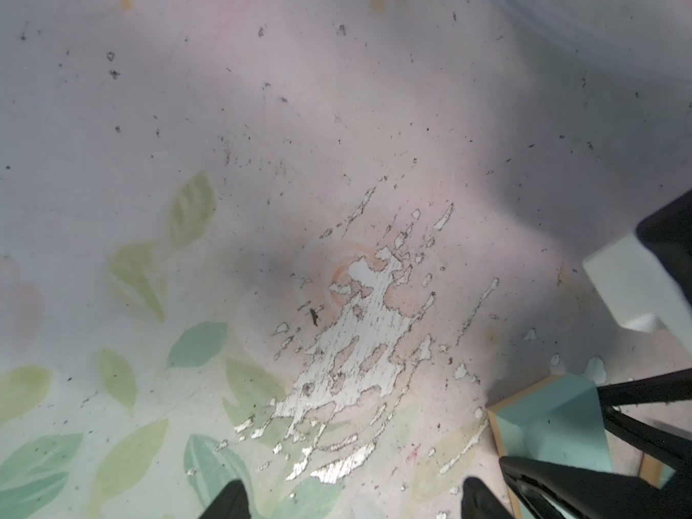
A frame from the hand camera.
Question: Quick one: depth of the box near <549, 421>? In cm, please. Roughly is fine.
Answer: 16cm

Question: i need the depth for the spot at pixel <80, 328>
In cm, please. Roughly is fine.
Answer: 14cm

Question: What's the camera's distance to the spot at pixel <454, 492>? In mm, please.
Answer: 175mm

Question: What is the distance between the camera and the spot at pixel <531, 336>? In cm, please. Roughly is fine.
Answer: 19cm

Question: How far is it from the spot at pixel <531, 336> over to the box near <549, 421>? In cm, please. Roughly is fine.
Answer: 5cm

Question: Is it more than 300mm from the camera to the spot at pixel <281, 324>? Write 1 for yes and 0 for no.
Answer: 0

